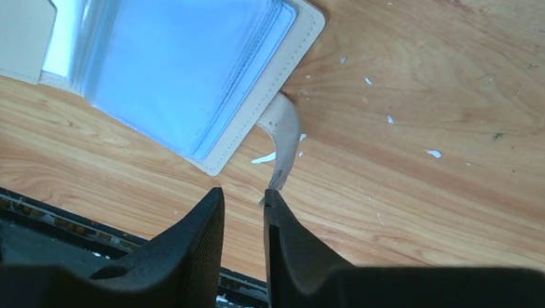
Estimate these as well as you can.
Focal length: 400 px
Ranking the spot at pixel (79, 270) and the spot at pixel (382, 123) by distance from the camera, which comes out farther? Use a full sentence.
Of the spot at pixel (79, 270) and the spot at pixel (382, 123), the one farther from the camera is the spot at pixel (79, 270).
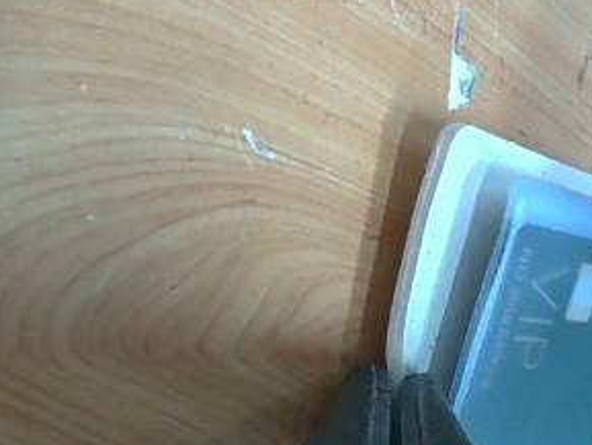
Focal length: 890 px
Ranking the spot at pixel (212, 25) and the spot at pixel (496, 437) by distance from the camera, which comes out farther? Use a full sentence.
Of the spot at pixel (212, 25) and the spot at pixel (496, 437), the one farther from the camera is the spot at pixel (496, 437).
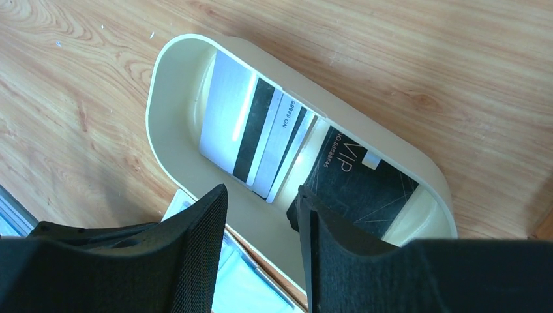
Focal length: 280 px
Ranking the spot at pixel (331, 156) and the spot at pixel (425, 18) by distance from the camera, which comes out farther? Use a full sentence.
Of the spot at pixel (331, 156) and the spot at pixel (425, 18), the one farther from the camera is the spot at pixel (331, 156).
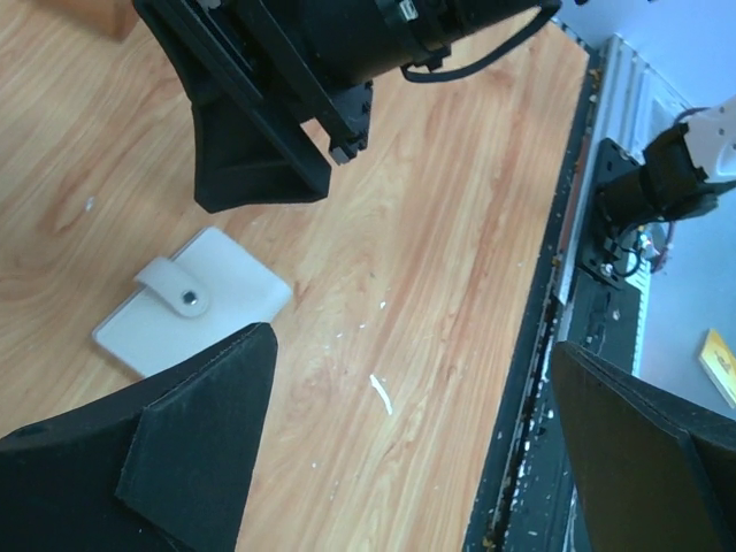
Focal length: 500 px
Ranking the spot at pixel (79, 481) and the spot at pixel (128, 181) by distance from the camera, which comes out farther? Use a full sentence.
Of the spot at pixel (79, 481) and the spot at pixel (128, 181), the one farther from the camera is the spot at pixel (128, 181).
